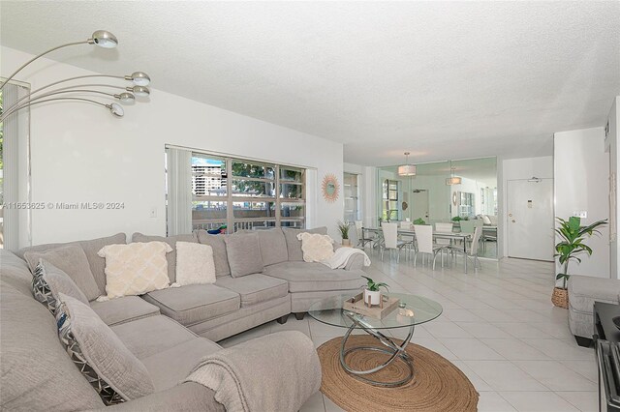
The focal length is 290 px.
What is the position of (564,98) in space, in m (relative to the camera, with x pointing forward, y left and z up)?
(3.42, -3.05, 1.29)

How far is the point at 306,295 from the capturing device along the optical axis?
3.30 meters

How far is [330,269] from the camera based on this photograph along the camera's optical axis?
3.73m

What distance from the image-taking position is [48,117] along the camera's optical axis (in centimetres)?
261

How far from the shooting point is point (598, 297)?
262cm

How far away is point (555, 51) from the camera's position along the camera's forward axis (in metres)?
2.40

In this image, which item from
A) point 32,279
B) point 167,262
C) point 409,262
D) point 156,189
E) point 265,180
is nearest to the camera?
point 32,279

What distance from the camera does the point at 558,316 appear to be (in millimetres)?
3412

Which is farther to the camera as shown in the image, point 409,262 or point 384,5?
point 409,262

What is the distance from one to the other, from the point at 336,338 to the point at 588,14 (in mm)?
3224

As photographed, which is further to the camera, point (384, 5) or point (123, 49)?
point (123, 49)

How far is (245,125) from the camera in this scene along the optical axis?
4285 mm

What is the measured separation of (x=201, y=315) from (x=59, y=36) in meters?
2.50

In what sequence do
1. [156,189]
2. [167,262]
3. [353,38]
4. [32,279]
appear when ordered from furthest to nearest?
[156,189] > [167,262] > [353,38] > [32,279]

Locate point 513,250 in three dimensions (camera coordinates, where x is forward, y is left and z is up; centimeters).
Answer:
(737, -526, -114)

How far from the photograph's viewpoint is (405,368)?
2332 mm

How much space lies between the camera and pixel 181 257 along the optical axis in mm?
2904

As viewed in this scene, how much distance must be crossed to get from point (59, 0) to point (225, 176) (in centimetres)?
251

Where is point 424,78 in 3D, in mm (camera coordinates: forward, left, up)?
(2930, -1178, 1307)

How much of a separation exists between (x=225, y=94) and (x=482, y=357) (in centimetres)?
379

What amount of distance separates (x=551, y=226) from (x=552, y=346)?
5.36m

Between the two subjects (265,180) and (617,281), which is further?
(265,180)

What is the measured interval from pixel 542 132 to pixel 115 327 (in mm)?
6523
